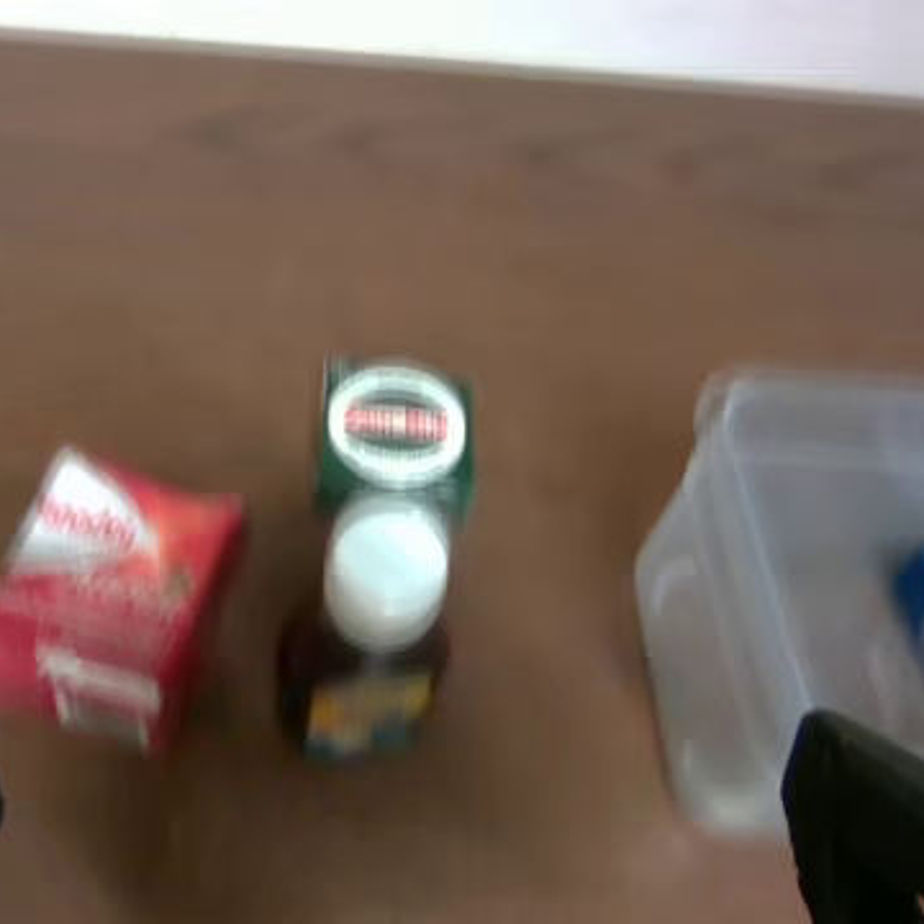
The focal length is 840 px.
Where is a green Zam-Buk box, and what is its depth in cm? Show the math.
Position in the image: (396, 427)
Opposite edges: (323, 432), (471, 443)
Span in the image = sqrt((471 - 323)^2 + (443 - 432)^2) = 148 px
Actual span ≈ 6.0 cm
Distance from the camera = focal length * actual span / span in the image = 840 * 6.0 / 148 = 34.1 cm
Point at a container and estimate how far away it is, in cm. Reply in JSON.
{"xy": [853, 465], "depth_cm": 30.3}
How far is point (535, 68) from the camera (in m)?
0.56
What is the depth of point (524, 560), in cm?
34.1
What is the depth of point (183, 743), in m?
0.29
